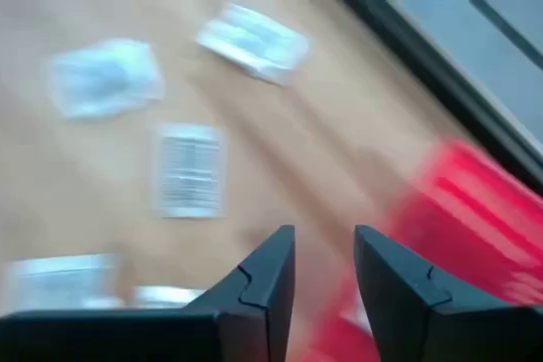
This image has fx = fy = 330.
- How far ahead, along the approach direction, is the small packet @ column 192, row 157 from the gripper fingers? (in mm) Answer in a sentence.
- The approach depth from the fingertips to the small packet @ column 192, row 157 is about 111 millimetres.
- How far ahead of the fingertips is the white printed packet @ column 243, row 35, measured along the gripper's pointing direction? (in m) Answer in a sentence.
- Projected onto the approach axis, the distance from the fingertips to the white printed packet @ column 243, row 35 comes to 0.173 metres.
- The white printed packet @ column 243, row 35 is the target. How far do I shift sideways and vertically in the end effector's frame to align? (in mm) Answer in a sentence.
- The alignment correction needed for the white printed packet @ column 243, row 35 in the gripper's frame is 50 millimetres left and 74 millimetres up.
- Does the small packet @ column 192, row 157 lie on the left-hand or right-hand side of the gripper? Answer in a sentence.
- Relative to the gripper, the small packet @ column 192, row 157 is on the left.
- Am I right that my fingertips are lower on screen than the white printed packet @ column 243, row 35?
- Yes.
